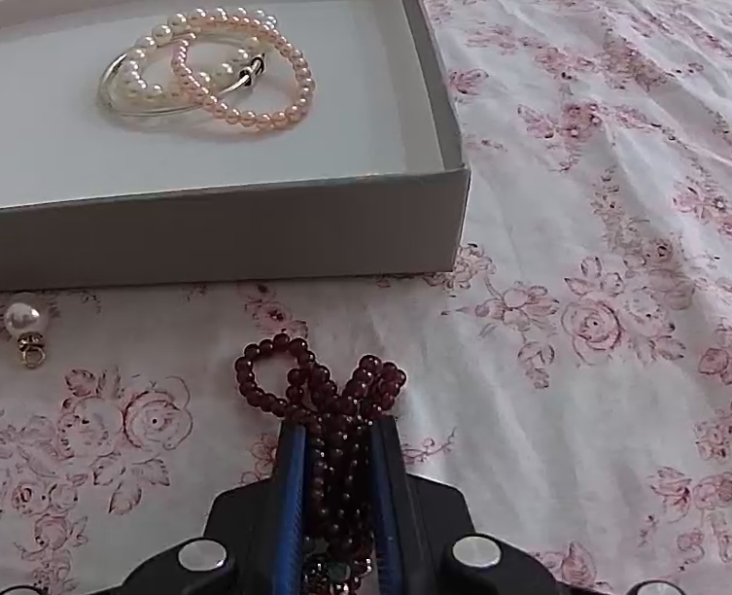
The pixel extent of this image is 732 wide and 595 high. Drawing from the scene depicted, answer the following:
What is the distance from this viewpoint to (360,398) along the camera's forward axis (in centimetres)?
13.3

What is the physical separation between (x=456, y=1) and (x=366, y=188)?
0.644 ft

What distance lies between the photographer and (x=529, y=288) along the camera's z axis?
0.159m

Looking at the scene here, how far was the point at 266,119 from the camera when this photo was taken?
0.197 meters

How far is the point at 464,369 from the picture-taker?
14.3cm

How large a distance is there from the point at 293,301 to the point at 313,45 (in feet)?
0.448

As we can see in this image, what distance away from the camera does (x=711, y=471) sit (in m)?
0.124

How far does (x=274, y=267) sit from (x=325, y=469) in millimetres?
57

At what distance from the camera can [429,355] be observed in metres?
0.146

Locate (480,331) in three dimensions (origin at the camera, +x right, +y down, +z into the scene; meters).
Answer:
(0.029, 0.009, 0.151)

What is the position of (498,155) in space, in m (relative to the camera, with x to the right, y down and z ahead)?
(0.045, -0.048, 0.195)

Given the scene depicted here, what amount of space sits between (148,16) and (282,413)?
0.230 m

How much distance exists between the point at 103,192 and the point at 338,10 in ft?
0.481

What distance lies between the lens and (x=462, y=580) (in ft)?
0.244

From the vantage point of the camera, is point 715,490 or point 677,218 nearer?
point 715,490

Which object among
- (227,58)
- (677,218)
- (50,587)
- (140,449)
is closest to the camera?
(50,587)

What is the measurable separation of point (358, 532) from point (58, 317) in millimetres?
101

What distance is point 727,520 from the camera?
4.55 inches

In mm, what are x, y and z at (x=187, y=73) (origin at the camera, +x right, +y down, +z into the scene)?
(-66, -83, 204)

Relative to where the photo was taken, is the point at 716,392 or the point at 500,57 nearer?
the point at 716,392

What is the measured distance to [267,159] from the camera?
7.50 inches

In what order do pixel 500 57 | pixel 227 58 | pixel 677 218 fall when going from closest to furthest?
1. pixel 677 218
2. pixel 227 58
3. pixel 500 57
